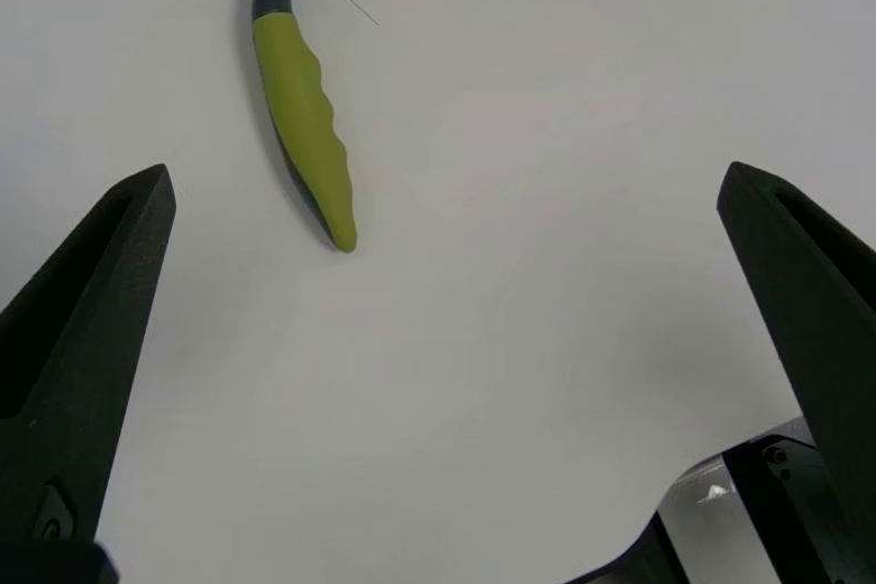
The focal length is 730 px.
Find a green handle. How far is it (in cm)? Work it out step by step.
Position in the image: (288, 62)
Edge pixels: (272, 12), (343, 251)
Span in the image = √((343 - 272)² + (251 - 12)²) = 249 px
Actual span ≈ 11.6 cm
Depth = focal length × actual span / span in the image = 730 × 11.6 / 249 = 34.0 cm
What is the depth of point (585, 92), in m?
0.364
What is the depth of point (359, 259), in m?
0.353
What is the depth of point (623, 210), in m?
0.356
